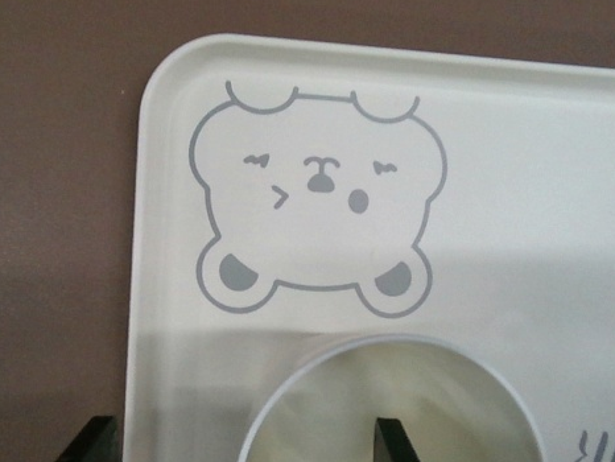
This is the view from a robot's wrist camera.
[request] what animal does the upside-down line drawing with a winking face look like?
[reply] a bear
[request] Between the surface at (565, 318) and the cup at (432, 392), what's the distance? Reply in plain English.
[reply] In the real scene, the surface at (565, 318) and the cup at (432, 392) are separated by 0.068 m, point to point.
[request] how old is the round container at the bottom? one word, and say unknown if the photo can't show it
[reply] unknown
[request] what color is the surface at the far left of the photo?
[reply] brown
